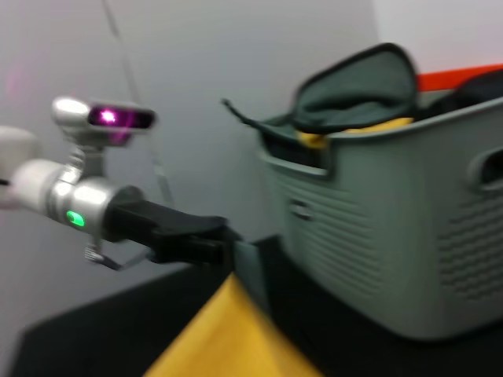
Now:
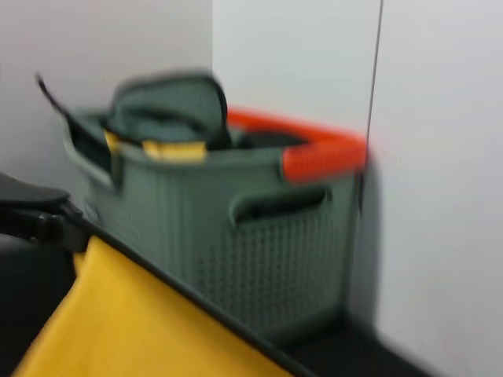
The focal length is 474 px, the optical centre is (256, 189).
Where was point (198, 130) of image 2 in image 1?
[391, 106]
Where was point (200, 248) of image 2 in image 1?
[442, 222]
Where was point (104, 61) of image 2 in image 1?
[274, 69]
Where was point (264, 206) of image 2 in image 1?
out of view
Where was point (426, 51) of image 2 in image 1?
out of view
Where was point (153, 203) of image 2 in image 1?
[378, 182]
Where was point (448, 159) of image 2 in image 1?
out of view
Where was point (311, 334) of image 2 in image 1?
out of view
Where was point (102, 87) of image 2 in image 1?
[278, 94]
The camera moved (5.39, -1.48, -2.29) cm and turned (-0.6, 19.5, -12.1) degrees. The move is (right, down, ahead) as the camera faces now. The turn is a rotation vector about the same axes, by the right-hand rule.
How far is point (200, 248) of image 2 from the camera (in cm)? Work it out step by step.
Same point in image 1: (442, 222)
Lens distortion: small
With the camera's turn undone = (442, 222) rotated by (0.6, -19.5, 12.1) degrees = (263, 234)
Shift in x = 263 - 200 = 63 px
Pixels from centre = 263 - 256 = 7 px
Depth = (focal length * move right - pixels from centre * move ahead) / shift = (474 * 5.39 - 7 * (-2.29)) / 63 = (2554.86 - (-16.03)) / 63 = 2570.89 / 63 = 40.8 cm
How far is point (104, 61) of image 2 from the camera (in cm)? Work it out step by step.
Same point in image 1: (274, 69)
Lens distortion: small
With the camera's turn undone = (274, 69) rotated by (0.6, -19.5, 12.1) degrees = (136, 48)
Shift in x = 136 - 104 = 32 px
Pixels from centre = 136 - 256 = -120 px
Depth = (focal length * move right - pixels from centre * move ahead) / shift = (474 * 5.39 - (-120) * (-2.29)) / 32 = (2554.86 - 274.8) / 32 = 2280.06 / 32 = 71.3 cm
